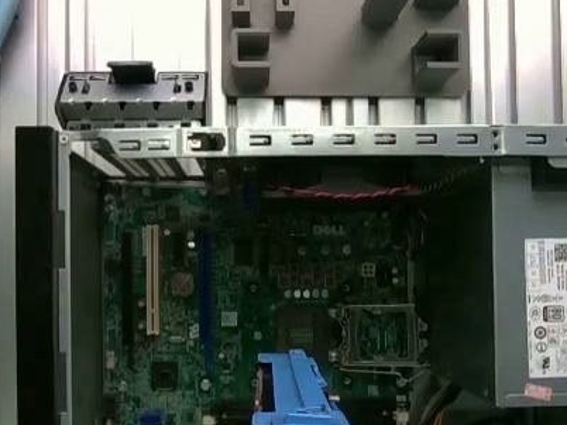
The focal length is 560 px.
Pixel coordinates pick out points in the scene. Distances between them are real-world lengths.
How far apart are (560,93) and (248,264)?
1.001 feet

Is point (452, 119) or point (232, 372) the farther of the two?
point (452, 119)

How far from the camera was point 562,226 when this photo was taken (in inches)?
12.48

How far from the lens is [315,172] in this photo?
31.2cm

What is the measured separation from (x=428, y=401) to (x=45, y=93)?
0.41 meters

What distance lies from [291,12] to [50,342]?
0.31m

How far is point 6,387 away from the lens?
17.35 inches

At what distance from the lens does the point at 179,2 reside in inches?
18.92

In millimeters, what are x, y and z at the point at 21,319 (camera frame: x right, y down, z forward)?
(-135, 55, 279)

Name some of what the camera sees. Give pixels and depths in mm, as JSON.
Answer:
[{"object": "green board", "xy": [232, 278], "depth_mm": 442}]

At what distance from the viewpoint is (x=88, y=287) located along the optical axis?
1.171 feet

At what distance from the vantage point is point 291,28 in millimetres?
478

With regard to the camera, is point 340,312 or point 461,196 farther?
point 340,312

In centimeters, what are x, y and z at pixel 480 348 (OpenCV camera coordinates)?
(11.6, 8.0, 32.9)

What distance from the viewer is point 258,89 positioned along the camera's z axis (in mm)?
472

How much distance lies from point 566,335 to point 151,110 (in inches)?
10.67

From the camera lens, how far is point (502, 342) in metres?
0.31

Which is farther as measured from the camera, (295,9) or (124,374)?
(295,9)
